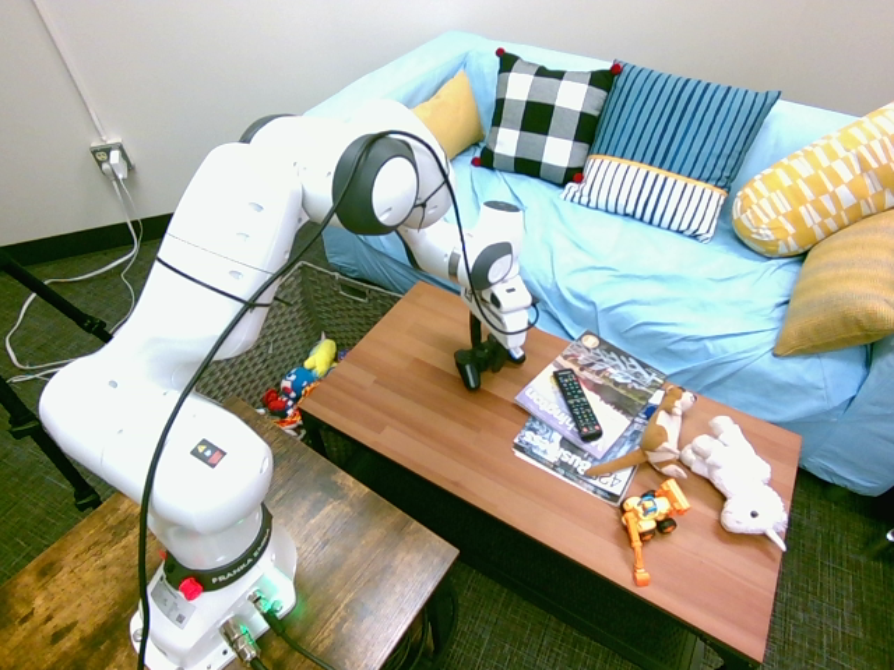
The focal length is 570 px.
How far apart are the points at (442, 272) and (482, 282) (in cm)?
7.8
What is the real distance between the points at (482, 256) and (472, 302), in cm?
24.6
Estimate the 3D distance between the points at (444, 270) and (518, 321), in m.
0.181
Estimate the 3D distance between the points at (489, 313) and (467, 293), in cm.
9.4
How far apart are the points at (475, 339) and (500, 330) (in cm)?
14.2
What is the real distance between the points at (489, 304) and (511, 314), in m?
0.080
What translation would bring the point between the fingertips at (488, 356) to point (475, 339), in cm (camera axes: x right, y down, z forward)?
-2.6, -3.6, 1.4
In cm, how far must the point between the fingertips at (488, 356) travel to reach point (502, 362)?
5.5
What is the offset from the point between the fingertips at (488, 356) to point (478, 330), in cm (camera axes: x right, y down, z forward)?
-2.1, -5.7, -0.1
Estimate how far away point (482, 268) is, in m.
0.950
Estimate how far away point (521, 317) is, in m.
1.065
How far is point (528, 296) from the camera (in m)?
1.061
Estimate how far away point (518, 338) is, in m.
1.082
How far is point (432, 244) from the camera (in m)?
0.986
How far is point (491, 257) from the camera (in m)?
0.951
